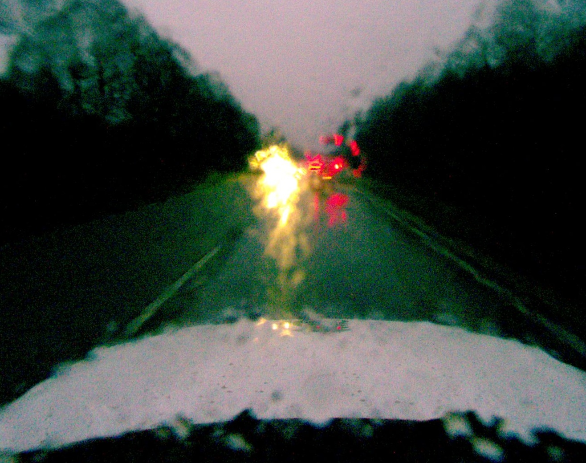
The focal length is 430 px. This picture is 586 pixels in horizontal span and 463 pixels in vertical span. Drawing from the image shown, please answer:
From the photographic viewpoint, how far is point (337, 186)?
22717mm

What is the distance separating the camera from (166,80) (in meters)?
31.4

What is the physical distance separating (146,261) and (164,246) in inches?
39.0

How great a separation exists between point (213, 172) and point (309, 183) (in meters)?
18.3

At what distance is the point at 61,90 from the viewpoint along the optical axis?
1766 centimetres

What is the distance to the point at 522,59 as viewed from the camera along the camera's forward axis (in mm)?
20077

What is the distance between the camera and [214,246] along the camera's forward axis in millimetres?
7641

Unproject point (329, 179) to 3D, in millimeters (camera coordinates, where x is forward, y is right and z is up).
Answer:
(22634, 1932, 2686)

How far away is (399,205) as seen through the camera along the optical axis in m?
13.3

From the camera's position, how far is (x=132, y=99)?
75.2 ft

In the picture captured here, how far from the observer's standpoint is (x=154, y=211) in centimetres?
1287

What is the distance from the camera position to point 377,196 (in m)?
17.1

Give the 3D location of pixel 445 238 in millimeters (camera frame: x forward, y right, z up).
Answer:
(8402, 2957, -131)

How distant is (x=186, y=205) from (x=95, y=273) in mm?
8565

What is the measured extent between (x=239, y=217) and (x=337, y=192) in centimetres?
1199

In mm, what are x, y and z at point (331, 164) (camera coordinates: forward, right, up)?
(22717, 2078, 3531)
